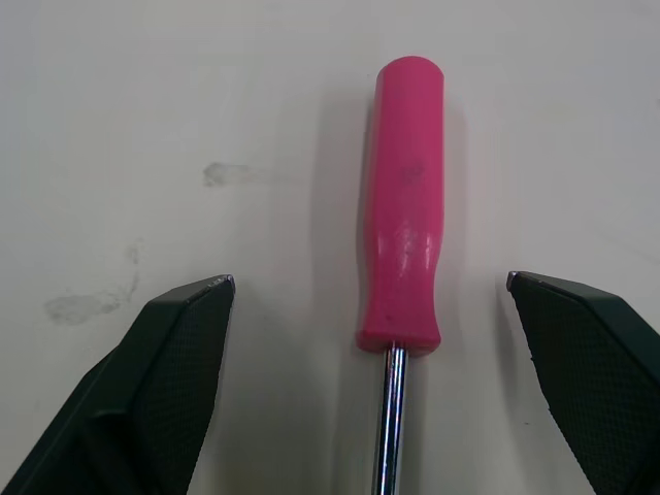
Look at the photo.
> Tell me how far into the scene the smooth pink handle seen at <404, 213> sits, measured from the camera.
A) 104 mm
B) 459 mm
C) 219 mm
A
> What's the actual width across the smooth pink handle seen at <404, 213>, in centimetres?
2.0 cm
